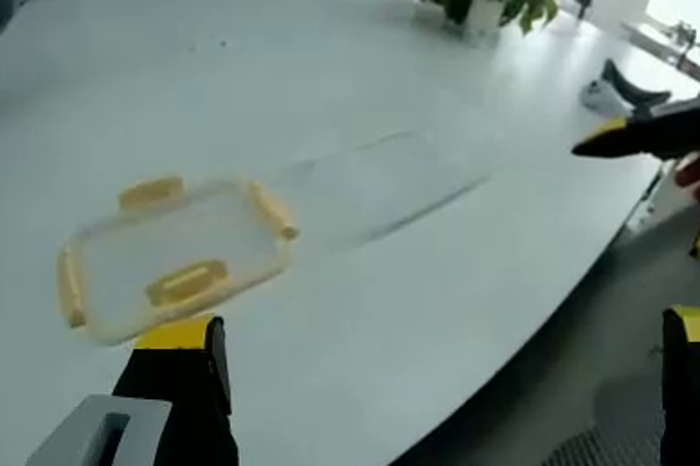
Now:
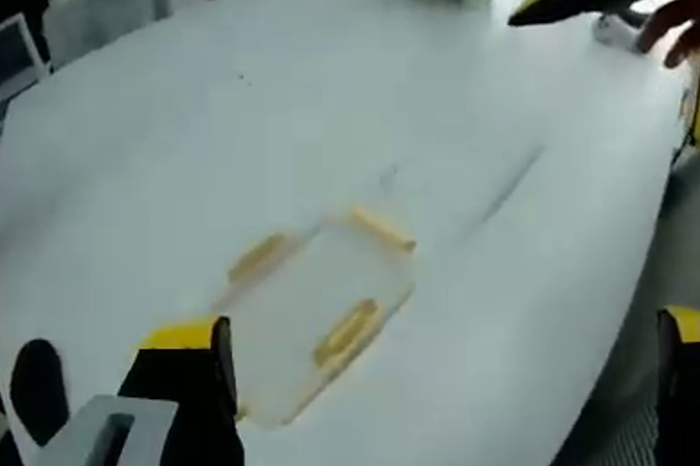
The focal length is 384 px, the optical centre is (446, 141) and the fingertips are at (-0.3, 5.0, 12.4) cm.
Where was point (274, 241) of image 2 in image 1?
[172, 185]
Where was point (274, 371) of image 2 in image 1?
[118, 297]
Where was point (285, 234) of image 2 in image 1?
[184, 183]
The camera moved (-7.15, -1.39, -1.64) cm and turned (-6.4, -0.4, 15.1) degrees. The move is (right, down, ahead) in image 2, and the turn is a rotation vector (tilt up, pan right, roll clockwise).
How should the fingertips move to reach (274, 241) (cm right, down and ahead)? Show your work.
Same point in image 1: (172, 185)
Lens distortion: too large to triangulate
Depth ≈ 26.8 cm
Right of the camera ≈ -13.3 cm
Down from the camera ≈ 7.8 cm
Offset = (right, down, depth) − fingertips = (-13.3, 7.8, 26.8) − (-0.3, 5.0, 12.4) = (-13.0, 2.8, 14.4) cm
Between the fingers? no
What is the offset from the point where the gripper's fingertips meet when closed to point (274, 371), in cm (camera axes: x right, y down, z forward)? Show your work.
Same point in image 1: (118, 297)
Lens distortion: too large to triangulate
Depth ≈ 20.7 cm
Right of the camera ≈ -11.7 cm
Down from the camera ≈ 15.7 cm
Offset = (right, down, depth) − fingertips = (-11.7, 15.7, 20.7) − (-0.3, 5.0, 12.4) = (-11.4, 10.7, 8.3) cm
Between the fingers? no
